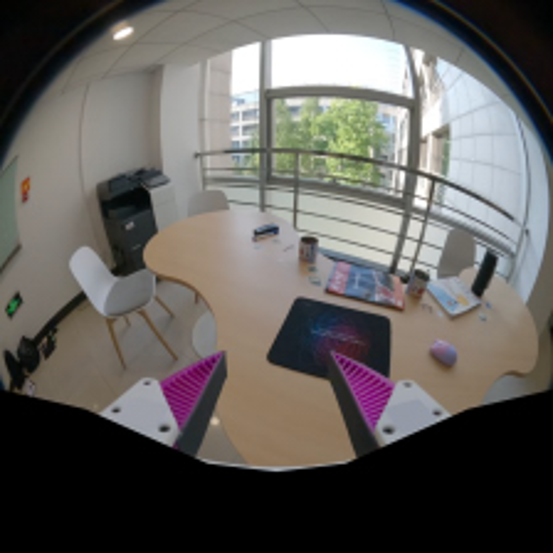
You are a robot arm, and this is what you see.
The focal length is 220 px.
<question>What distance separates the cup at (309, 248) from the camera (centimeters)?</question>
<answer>80.3 centimetres</answer>
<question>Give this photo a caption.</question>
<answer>A two-fingered gripper reaches over a cluttered wooden table beside a large window.</answer>
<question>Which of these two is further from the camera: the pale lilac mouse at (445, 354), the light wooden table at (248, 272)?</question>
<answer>the light wooden table</answer>
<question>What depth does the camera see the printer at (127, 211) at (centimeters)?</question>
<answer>156.5 centimetres</answer>
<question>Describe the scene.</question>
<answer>A gripper with bright magenta ridged fingers is held over a curved, light wooden table in an office-like room. On the table are a dark mat, a mouse, cups, printed material and a dark upright container. White chairs stand around it, and a large window with a metal railing looks out on trees and buildings.</answer>
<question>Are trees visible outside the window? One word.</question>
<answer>Yes</answer>
